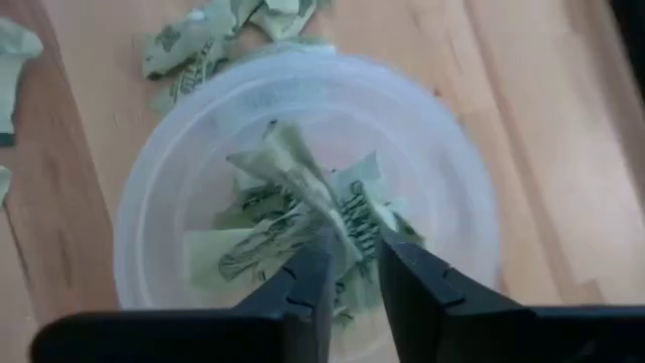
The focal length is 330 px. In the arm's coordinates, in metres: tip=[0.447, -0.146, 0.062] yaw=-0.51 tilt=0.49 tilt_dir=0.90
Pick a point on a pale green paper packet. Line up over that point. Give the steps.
Pale green paper packet: at (21, 45)
Where the gripper would land: (336, 232)
Offset right in the image ≈ -0.158 m
Offset up in the image ≈ 0.089 m
Image right, in the arm's axes = (cos(yaw), sin(yaw)) = (cos(-0.51), sin(-0.51)) = (0.873, -0.488)
Image up, in the arm's axes = (-sin(yaw), cos(yaw)) = (0.488, 0.873)
Move = offset right × image right + offset up × image up = -0.158 × (0.873, -0.488) + 0.089 × (0.488, 0.873) = (-0.095, 0.155) m
Target = tip + move = (0.447, -0.146) + (-0.095, 0.155) = (0.352, 0.009) m
Distance to move = √((-0.095)² + 0.155²) = 0.182 m
Lined up already (within 0.02 m)? 0.182 ≥ 0.02, so no
